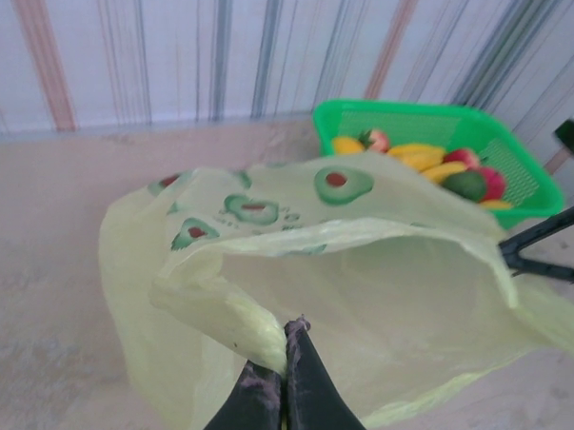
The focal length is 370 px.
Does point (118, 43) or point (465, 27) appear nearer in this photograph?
point (118, 43)

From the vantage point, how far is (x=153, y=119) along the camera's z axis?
2.210 feet

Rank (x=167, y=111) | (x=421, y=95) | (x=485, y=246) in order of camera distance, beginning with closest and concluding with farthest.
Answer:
(x=485, y=246), (x=167, y=111), (x=421, y=95)

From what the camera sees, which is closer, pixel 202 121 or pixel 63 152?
pixel 63 152

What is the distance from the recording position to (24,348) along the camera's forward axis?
38.6 centimetres

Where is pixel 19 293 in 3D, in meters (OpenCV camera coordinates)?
(-0.312, 0.091, 0.420)

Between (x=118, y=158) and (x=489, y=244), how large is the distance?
538 mm

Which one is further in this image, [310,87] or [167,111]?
[310,87]

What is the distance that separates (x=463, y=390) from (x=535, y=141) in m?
0.625

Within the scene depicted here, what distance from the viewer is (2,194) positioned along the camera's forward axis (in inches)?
19.73

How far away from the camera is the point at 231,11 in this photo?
22.99 inches

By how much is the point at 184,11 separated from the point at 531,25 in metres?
0.717

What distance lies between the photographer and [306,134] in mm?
719

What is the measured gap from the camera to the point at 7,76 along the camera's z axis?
1.745 ft

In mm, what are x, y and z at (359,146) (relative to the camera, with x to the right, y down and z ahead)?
(122, -115, 629)

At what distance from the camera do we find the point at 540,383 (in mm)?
479

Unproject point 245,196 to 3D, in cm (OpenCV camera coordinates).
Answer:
(-4.6, -2.1, 41.0)

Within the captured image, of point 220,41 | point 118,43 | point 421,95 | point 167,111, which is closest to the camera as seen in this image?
point 118,43

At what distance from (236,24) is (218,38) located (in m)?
0.038

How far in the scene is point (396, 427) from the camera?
410 mm

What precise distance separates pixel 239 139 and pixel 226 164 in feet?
0.236

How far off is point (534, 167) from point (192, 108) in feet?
1.985

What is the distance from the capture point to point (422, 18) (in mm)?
724
